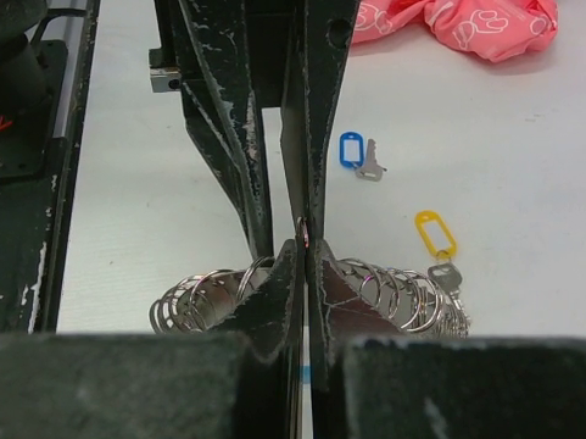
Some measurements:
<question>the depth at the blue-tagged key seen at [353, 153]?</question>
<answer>~43.8 centimetres</answer>
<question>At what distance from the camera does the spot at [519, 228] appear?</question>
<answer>~39.4 centimetres</answer>
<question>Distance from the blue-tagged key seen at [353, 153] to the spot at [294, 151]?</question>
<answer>~27.9 centimetres</answer>
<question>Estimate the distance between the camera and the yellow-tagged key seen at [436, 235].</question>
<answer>~38.5 centimetres</answer>
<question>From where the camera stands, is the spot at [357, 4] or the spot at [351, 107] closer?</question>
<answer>The spot at [357, 4]</answer>
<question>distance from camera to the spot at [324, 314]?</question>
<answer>~8.8 centimetres</answer>
